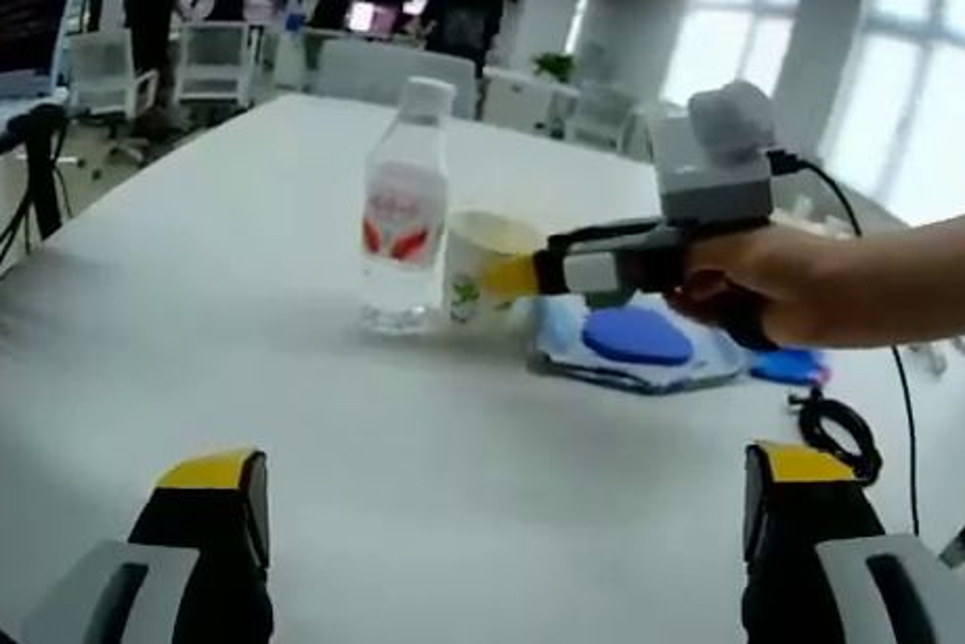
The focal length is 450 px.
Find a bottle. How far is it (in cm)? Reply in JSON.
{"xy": [403, 168], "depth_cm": 26.0}
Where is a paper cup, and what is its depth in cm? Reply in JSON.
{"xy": [483, 240], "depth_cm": 32.2}
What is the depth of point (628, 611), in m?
0.163
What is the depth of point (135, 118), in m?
2.026
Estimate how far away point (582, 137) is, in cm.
321.3
